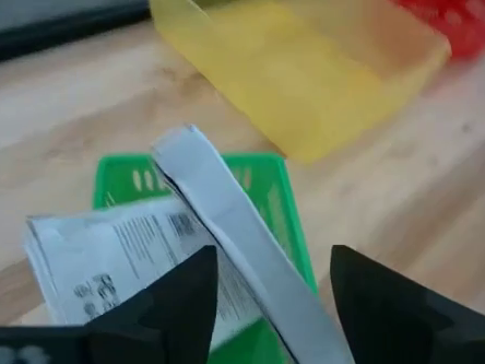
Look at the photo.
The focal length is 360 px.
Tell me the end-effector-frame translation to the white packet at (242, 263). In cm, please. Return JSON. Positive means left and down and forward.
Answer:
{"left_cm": 1.1, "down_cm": 0.0, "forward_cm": 0.0}
